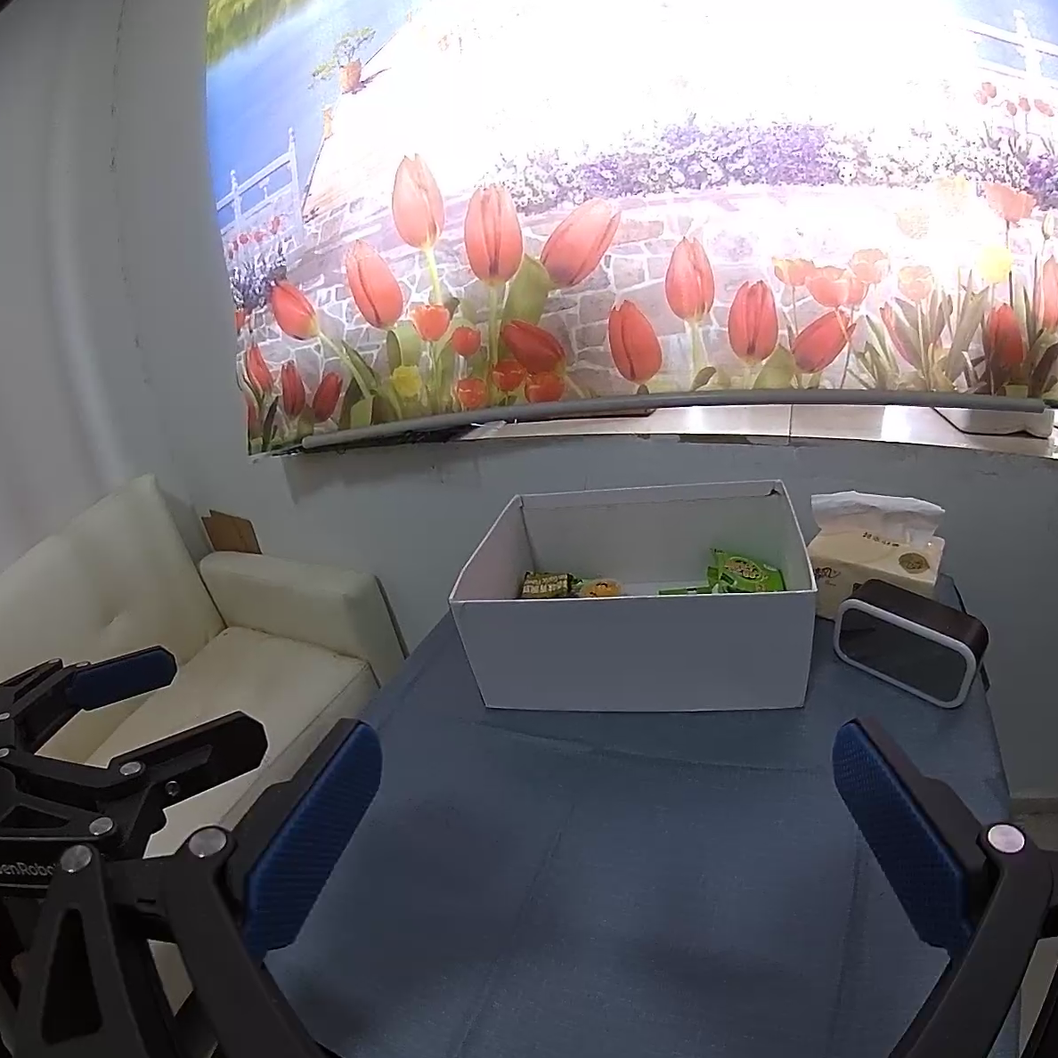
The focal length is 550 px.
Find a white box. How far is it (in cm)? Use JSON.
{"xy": [648, 651], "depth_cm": 41.6}
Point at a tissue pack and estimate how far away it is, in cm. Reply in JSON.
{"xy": [851, 558], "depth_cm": 47.5}
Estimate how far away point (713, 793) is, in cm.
37.2
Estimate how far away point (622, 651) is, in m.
0.420
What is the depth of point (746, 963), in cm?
25.5
